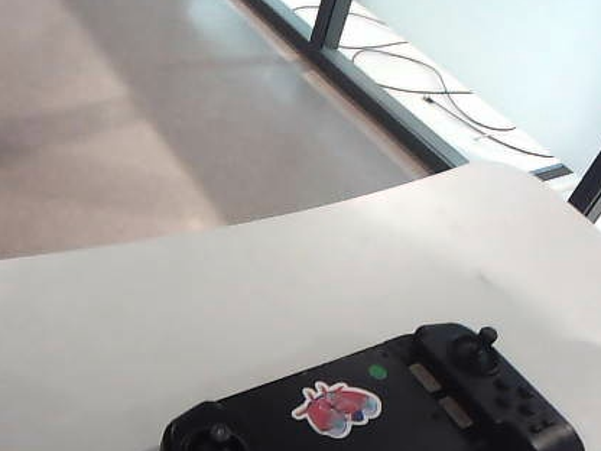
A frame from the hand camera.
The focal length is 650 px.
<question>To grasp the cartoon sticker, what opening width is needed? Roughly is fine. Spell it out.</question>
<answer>four centimetres</answer>
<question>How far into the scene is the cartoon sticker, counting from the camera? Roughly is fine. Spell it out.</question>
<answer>thirty-five centimetres</answer>
